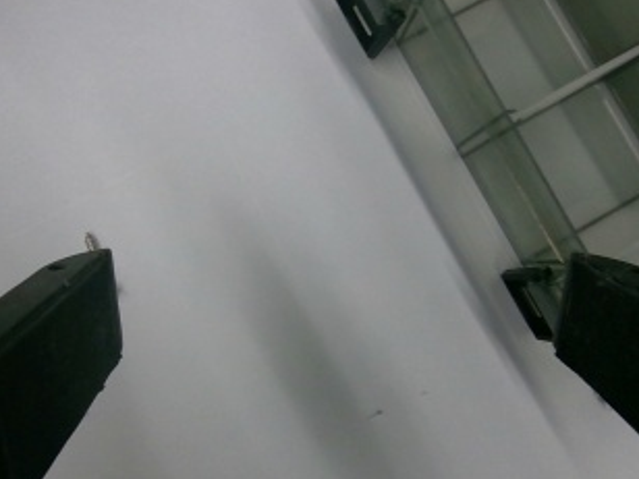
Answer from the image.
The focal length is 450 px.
the box at x=523, y=146 z-depth: 12.8 centimetres
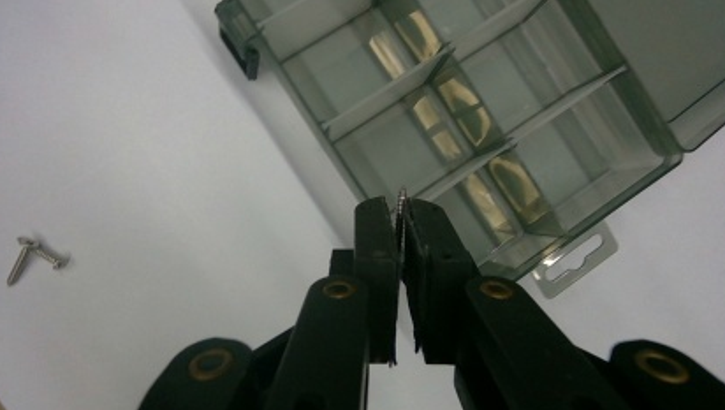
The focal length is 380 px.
the open box at x=553, y=176 z-depth: 20.2 centimetres
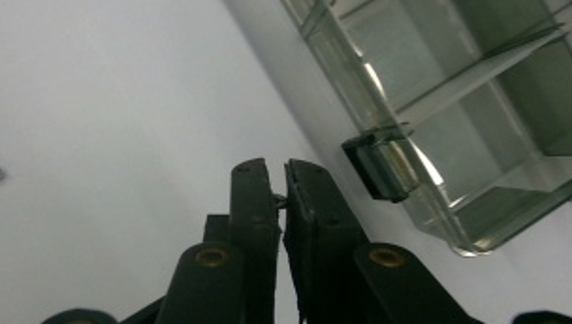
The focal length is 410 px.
the black latch at x=377, y=164 z-depth: 14.8 centimetres
